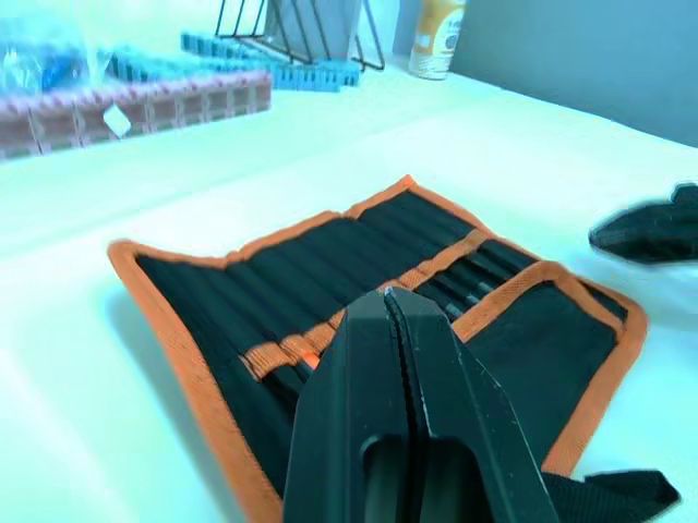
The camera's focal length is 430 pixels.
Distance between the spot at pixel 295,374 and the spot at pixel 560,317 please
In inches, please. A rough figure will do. Close to 5 in.
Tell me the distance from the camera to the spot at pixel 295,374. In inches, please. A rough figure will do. It's about 6 in away.
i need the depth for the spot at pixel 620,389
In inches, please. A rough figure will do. Estimated at 7 in.
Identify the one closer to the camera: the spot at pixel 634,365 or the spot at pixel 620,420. Going with the spot at pixel 620,420.
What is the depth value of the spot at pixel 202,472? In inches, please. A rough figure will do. 5 in or so.
